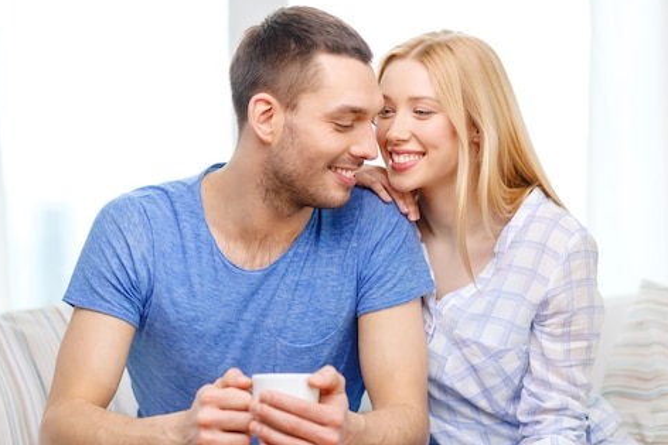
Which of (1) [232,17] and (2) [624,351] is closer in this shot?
(2) [624,351]

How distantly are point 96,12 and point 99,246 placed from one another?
4.13 ft

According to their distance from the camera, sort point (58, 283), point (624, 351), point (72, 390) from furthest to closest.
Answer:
point (58, 283), point (624, 351), point (72, 390)

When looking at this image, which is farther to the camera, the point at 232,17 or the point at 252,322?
the point at 232,17

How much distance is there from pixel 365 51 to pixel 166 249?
1.56ft

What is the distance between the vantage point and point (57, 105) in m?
2.83

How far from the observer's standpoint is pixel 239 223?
188 centimetres

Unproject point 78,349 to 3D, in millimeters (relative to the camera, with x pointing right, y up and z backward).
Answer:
(-395, -197, -1708)

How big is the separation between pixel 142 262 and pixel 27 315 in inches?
21.3

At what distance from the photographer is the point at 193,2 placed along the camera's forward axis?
2.98m

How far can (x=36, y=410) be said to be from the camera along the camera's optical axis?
2.07 metres

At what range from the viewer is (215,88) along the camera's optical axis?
2989 millimetres

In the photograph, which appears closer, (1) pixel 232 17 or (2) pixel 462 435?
(2) pixel 462 435

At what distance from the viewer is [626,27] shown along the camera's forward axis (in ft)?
10.4

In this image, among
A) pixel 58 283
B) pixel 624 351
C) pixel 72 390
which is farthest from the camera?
pixel 58 283

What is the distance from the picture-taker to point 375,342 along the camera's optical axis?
69.7 inches

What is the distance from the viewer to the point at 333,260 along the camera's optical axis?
1861 mm

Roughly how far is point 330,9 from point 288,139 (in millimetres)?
1303

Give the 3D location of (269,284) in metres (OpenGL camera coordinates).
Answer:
(-0.11, -0.10, -1.83)

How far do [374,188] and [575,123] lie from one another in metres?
1.42

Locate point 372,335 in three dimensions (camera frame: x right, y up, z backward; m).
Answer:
(0.06, -0.18, -1.78)

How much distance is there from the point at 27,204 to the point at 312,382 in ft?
5.38

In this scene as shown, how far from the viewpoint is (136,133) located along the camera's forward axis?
2.91m
